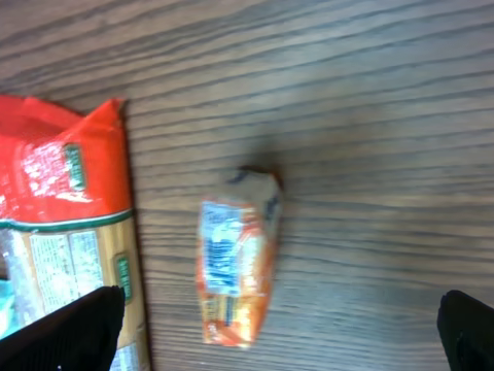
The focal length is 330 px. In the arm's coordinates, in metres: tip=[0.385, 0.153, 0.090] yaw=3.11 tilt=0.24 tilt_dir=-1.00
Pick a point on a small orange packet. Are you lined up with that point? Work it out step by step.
Small orange packet: pixel (241, 209)
Going straight down, the gripper lands at: (305, 207)
Offset right in the picture ~ -0.023 m
Offset up in the picture ~ 0.013 m
Picture right, in the arm's axes = (cos(yaw), sin(yaw)) = (cos(3.11), sin(3.11)) = (-1.000, 0.032)
Picture up, in the arm's axes = (-sin(yaw), cos(yaw)) = (-0.032, -1.000)
Move = offset right * picture right + offset up * picture up = -0.023 * (-1.000, 0.032) + 0.013 * (-0.032, -1.000) = (0.023, -0.014) m
Target = tip + move = (0.385, 0.153) + (0.023, -0.014) = (0.408, 0.139) m
Distance to move = sqrt(0.023**2 + (-0.014)**2) = 0.027 m
Lined up (within 0.02 m)? 0.027 >= 0.02, so no
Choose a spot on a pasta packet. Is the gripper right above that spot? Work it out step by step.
Pasta packet: pixel (54, 165)
Going straight down, the gripper lands at: (305, 207)
Offset right in the picture ~ -0.127 m
Offset up in the picture ~ 0.026 m
Picture right, in the arm's axes = (cos(yaw), sin(yaw)) = (cos(3.11), sin(3.11)) = (-1.000, 0.032)
Picture up, in the arm's axes = (-sin(yaw), cos(yaw)) = (-0.032, -1.000)
Move = offset right * picture right + offset up * picture up = -0.127 * (-1.000, 0.032) + 0.026 * (-0.032, -1.000) = (0.126, -0.030) m
Target = tip + move = (0.385, 0.153) + (0.126, -0.030) = (0.511, 0.123) m
Distance to move = sqrt(0.126**2 + (-0.030)**2) = 0.130 m
Lined up (within 0.02 m)? 0.130 >= 0.02, so no
